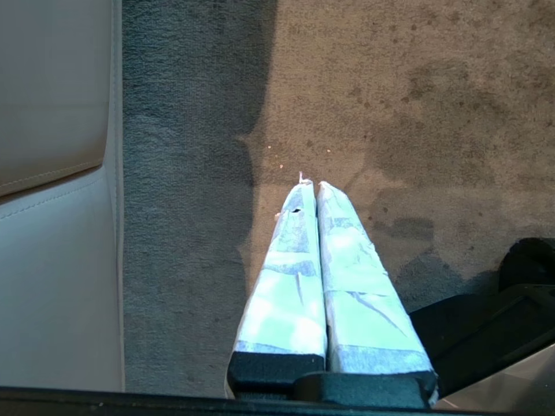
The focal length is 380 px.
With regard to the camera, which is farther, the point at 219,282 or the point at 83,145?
the point at 219,282

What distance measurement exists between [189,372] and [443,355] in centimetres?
40.9

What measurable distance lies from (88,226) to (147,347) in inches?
14.13

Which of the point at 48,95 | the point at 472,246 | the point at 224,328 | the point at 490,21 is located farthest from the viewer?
the point at 224,328

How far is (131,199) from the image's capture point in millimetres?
530

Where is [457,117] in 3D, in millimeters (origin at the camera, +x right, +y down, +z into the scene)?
(231, -117, 484)

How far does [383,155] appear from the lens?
0.501m

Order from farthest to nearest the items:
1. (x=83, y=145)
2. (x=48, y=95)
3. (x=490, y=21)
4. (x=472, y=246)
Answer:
(x=472, y=246), (x=490, y=21), (x=83, y=145), (x=48, y=95)

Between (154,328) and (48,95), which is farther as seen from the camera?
(154,328)

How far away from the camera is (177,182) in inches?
20.51

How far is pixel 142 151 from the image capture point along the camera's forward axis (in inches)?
20.12

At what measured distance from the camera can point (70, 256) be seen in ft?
0.922

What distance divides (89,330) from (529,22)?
22.95 inches

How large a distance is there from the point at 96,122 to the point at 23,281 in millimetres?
138

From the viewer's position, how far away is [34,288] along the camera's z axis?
24.1 centimetres

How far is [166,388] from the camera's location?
0.618 m

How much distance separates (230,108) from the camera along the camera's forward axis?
492 mm

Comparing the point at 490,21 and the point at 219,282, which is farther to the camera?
the point at 219,282

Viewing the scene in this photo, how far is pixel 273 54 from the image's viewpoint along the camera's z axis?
18.58 inches

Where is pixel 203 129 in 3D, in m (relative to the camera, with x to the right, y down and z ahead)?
(-0.099, -0.104, 0.501)

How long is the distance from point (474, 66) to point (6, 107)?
0.487 m

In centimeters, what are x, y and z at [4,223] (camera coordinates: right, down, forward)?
(-15.9, 0.9, 21.7)

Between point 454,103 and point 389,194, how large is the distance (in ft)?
0.464
